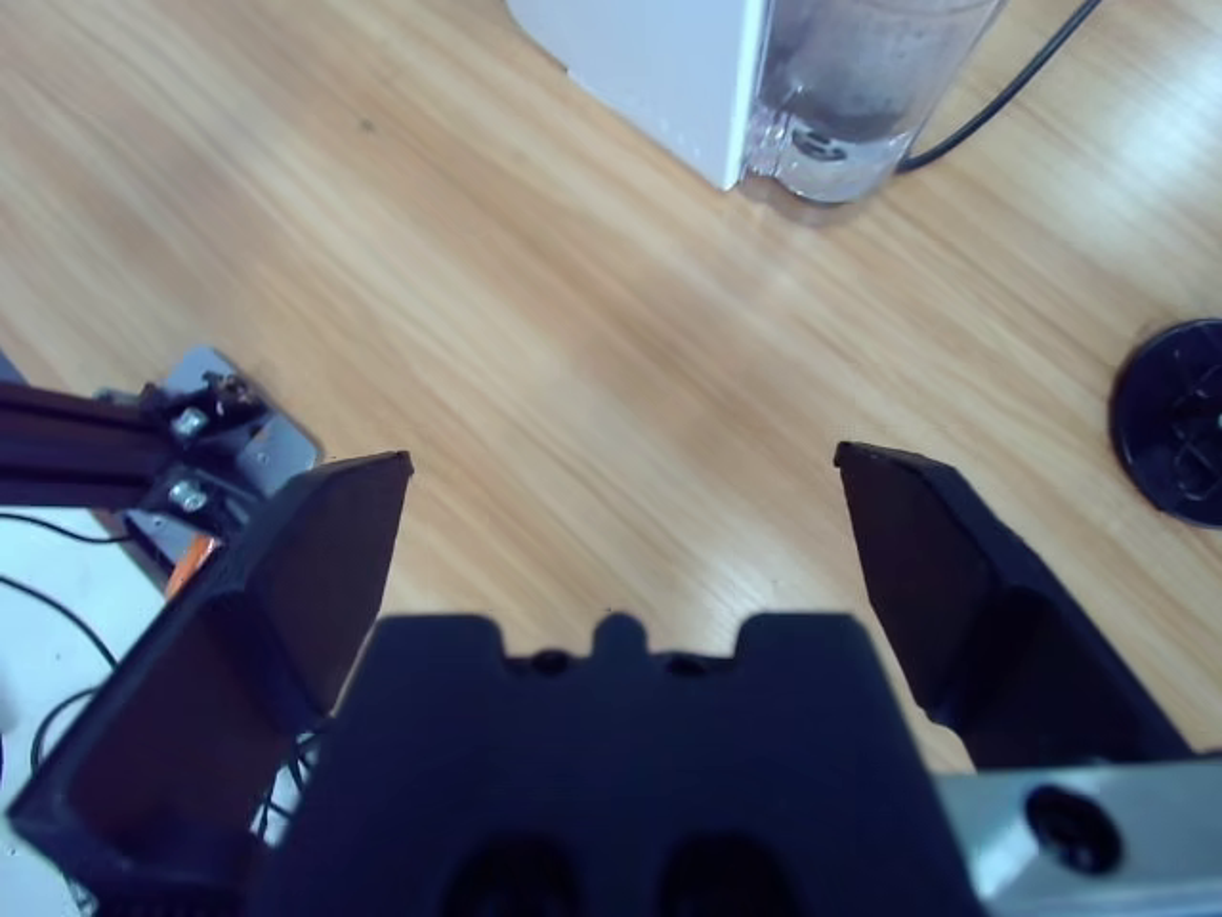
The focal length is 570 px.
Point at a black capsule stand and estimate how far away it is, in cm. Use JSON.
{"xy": [1180, 421], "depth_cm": 28.4}
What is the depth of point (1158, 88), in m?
0.304
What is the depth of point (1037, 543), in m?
0.298
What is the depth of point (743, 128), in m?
0.274
